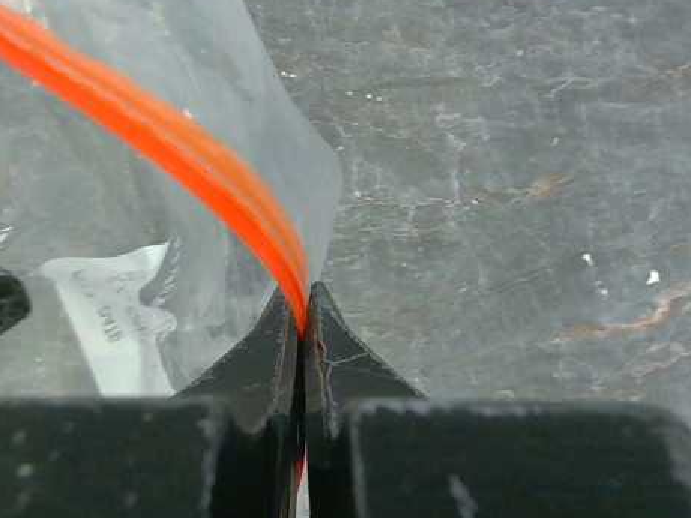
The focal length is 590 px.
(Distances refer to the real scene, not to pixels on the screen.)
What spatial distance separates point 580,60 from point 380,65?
0.15 m

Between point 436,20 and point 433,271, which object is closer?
point 433,271

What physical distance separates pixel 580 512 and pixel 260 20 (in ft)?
1.37

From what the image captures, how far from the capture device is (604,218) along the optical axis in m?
0.41

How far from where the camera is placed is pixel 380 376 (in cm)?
9.0

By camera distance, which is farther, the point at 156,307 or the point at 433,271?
the point at 433,271

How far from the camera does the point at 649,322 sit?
40.2 cm

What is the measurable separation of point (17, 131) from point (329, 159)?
19.9 cm

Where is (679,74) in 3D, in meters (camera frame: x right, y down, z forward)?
(0.252, -0.140, 0.447)

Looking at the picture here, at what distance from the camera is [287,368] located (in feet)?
0.30

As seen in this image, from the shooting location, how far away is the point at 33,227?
34.6 centimetres

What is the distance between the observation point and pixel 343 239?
1.246ft

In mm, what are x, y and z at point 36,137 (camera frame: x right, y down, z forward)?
(-195, -77, 354)

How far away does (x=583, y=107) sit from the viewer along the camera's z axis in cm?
42.8

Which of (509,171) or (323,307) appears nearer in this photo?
(323,307)

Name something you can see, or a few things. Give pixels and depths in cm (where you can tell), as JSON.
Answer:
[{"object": "bag", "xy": [175, 11], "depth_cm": 38.8}, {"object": "zipper", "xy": [129, 131]}]

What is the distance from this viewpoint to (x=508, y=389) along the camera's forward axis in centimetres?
37.8
